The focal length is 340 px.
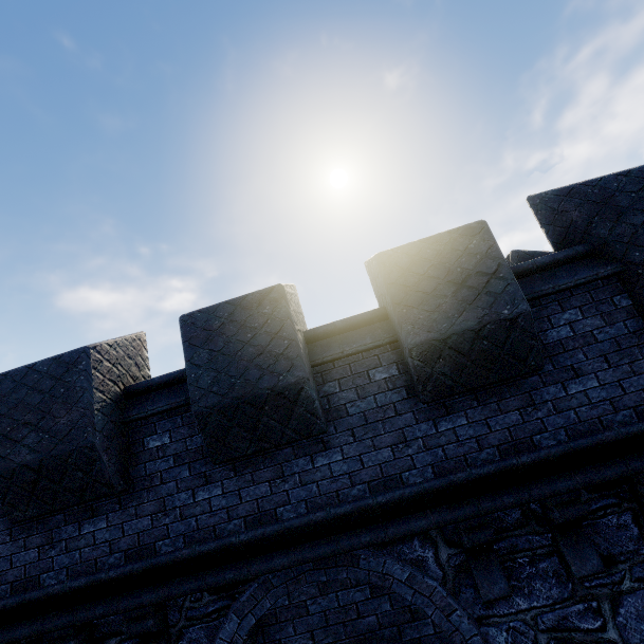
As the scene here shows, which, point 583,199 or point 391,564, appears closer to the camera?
point 391,564

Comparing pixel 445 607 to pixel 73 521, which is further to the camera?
pixel 73 521

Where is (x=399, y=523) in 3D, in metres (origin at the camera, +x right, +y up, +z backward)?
(0.86, -2.24, -3.72)

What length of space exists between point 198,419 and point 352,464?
1.83 meters

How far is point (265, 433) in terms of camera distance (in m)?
3.78

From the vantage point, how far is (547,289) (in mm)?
4005

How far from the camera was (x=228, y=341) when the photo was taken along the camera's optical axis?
396 cm

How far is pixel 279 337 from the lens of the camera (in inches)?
153

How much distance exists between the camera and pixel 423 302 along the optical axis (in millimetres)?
3760

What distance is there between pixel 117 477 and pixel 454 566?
407 cm

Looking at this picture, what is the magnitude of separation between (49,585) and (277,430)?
3.31 m

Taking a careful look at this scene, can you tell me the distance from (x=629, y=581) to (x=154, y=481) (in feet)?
17.9

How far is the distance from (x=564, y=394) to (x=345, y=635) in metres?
4.38

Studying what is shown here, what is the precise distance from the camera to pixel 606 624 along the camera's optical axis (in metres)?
3.53

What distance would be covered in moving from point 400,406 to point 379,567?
6.16ft

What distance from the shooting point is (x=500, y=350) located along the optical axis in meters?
3.63

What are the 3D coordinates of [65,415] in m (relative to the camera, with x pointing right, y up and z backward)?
(-3.03, -1.10, -4.01)

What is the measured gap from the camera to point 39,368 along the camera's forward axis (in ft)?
13.9

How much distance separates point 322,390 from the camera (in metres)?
4.16

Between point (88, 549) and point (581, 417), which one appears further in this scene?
point (88, 549)

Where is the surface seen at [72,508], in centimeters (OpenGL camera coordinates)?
(-311, -232, -422)
